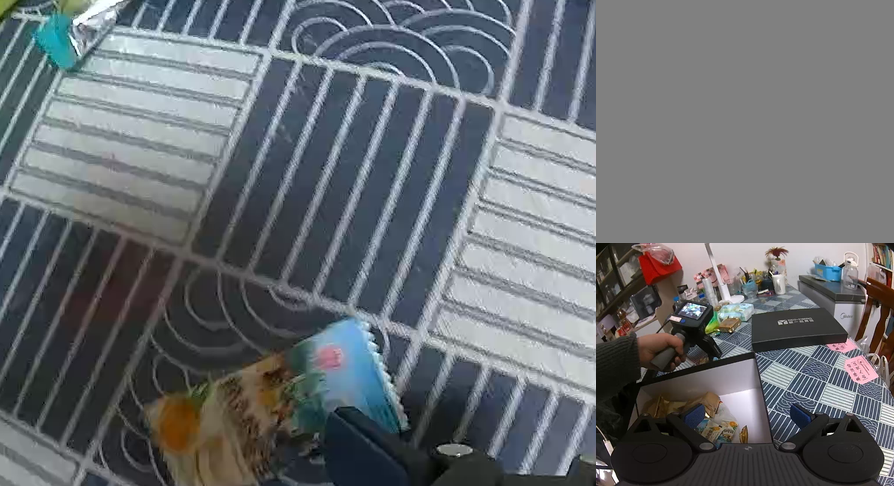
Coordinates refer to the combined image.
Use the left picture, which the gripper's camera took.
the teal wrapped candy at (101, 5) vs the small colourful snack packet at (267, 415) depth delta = 4.0 centimetres
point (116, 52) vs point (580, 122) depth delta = 4.0 centimetres
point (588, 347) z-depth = 16.5 centimetres
